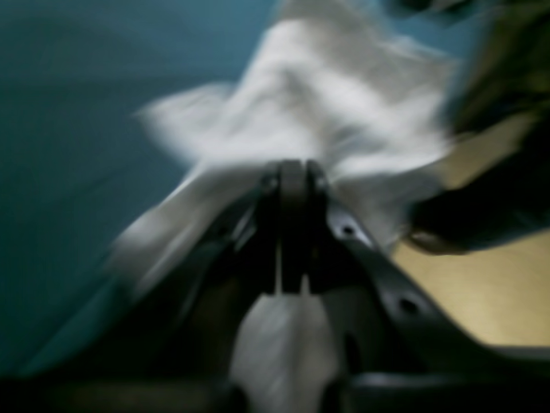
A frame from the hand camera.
In this image, the depth of point (x=169, y=86) is roughly 29.3 cm.
From the camera, point (x=437, y=242) is more distant than point (x=203, y=196) by 93.3 cm.
Point (x=243, y=120) has a depth from the camera of 28.7 cm.
Between point (x=146, y=261) and point (x=62, y=110), the more distant from the lens is point (x=62, y=110).
The image puts point (x=67, y=35) at a depth of 29.0 cm.
Point (x=243, y=120) lies at a distance from point (x=146, y=261) of about 14.6 cm.
